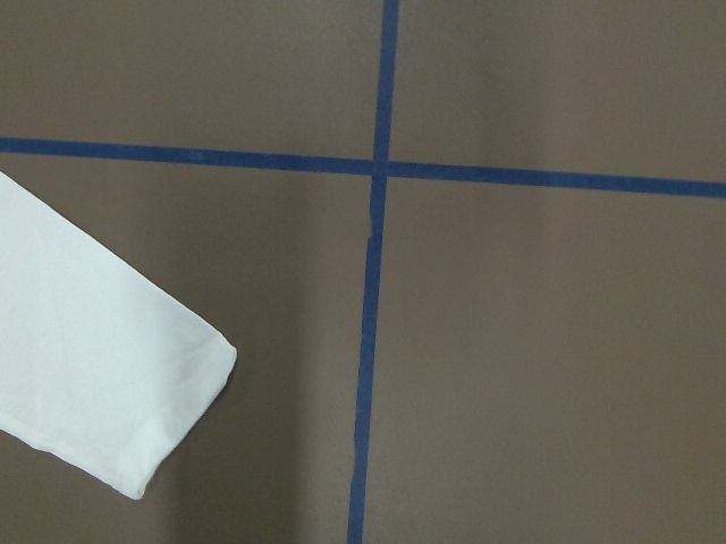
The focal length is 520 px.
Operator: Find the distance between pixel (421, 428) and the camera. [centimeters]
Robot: 34.6 cm.
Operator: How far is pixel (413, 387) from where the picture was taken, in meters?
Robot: 0.345 m.
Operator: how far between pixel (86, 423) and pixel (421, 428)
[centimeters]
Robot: 22.2 cm.
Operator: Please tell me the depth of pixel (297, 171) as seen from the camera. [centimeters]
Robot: 34.3 cm.
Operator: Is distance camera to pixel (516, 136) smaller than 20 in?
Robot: Yes.
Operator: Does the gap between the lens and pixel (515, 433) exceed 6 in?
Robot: Yes.
